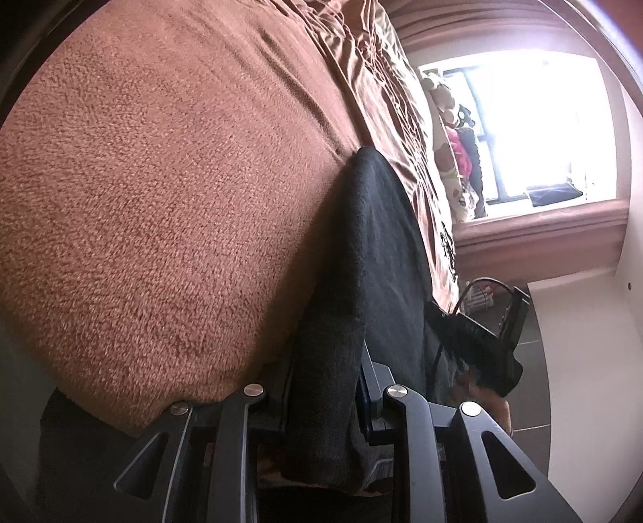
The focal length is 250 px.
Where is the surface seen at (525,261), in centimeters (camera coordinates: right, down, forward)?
(164.5, -14.8, 151.5)

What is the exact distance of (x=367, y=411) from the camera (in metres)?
0.069

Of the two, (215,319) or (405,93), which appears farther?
(405,93)

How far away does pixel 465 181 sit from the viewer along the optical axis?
1524mm

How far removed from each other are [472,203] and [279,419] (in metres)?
2.011

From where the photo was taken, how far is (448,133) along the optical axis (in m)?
1.391

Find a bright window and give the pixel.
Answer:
(535,129)

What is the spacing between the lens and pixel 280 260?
11.8 centimetres

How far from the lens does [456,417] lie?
0.060m

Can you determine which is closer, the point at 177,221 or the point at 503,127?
the point at 177,221

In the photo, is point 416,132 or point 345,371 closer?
point 345,371

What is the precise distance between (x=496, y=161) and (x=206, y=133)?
9.225 feet

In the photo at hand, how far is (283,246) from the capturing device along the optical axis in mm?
121

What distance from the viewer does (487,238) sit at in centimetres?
151.8

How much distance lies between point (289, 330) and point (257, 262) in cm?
3.5

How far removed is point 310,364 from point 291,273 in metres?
0.052

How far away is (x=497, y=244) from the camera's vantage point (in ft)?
4.970

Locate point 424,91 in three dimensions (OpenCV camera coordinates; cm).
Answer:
(63.1, -116.5, 111.3)
